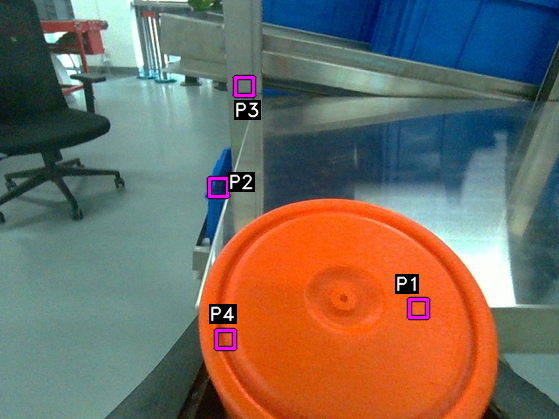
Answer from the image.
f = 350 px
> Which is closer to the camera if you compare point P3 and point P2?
Point P3
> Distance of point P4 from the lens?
Approximately 2.4 inches
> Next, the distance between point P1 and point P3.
Approximately 26.4 inches
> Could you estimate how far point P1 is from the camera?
Approximately 2.5 inches
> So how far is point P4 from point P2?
Approximately 37.6 inches
